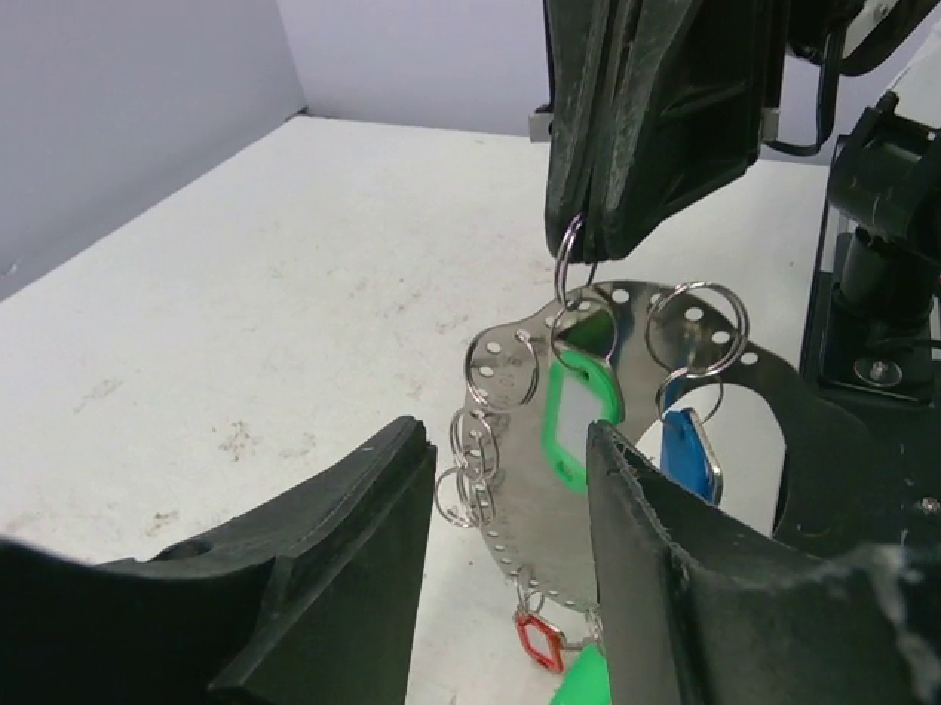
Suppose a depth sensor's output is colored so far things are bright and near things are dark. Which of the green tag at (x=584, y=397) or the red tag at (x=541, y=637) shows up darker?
the green tag
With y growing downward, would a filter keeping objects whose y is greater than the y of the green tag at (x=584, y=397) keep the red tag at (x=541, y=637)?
yes
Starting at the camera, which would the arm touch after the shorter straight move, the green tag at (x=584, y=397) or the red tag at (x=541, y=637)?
the green tag
